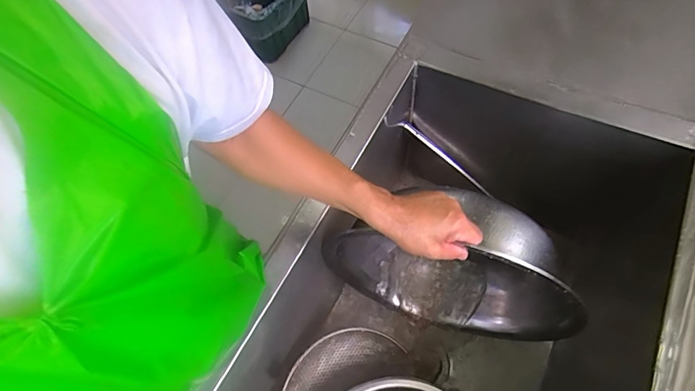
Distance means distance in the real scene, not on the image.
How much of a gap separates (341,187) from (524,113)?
43.1 centimetres

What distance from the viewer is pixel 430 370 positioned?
2.881 ft

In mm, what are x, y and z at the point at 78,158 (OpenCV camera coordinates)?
(-138, -19, 206)

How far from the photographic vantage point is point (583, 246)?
2.628 feet

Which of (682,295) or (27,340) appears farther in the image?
(682,295)

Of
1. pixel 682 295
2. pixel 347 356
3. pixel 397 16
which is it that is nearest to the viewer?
pixel 682 295

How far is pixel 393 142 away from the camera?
2.988ft

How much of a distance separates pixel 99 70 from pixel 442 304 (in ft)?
2.482

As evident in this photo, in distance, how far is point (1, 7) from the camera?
0.546 feet

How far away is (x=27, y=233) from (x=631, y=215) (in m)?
0.856

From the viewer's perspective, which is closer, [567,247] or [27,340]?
[27,340]

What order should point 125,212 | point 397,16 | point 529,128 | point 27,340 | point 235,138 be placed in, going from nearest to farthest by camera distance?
point 27,340 → point 125,212 → point 235,138 → point 529,128 → point 397,16

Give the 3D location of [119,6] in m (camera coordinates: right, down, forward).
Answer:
(-0.120, -0.100, 0.213)

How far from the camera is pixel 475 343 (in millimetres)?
923

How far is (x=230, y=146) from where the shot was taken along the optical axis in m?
0.447

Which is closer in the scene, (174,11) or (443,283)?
(174,11)

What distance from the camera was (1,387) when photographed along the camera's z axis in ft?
0.658

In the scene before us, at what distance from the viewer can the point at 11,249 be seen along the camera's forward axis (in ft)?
0.629

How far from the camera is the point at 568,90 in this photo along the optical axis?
27.08 inches

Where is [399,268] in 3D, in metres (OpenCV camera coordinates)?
(0.109, 0.155, 0.851)

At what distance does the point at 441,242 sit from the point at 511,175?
0.452 meters

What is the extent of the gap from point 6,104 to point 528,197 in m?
0.870

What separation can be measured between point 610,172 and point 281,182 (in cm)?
59.4
